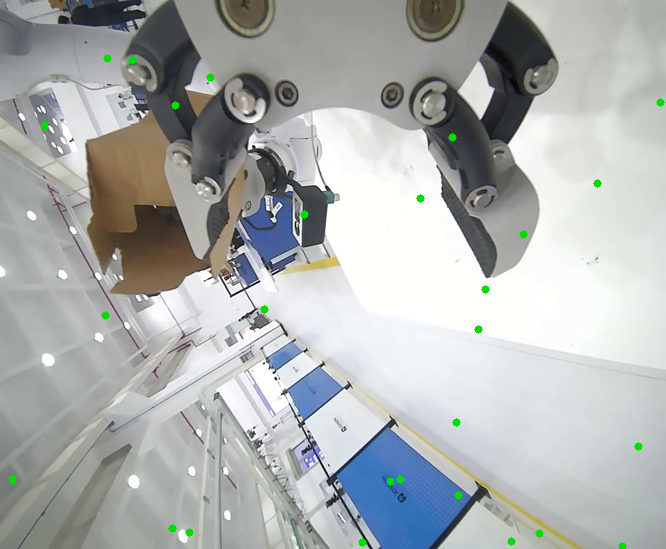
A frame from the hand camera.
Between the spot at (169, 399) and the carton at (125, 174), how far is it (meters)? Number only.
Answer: 6.70
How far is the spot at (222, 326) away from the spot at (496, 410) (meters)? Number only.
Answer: 6.40
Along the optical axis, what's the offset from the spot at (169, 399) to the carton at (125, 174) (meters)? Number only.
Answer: -4.94
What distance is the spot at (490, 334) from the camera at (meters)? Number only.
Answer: 0.42
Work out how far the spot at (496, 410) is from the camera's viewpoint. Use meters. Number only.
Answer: 1.60
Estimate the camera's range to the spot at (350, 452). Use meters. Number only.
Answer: 3.16
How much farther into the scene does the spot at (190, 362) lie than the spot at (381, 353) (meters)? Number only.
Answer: 3.52
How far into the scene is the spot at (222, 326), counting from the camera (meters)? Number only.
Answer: 6.44
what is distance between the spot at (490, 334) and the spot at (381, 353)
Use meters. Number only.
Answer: 2.47
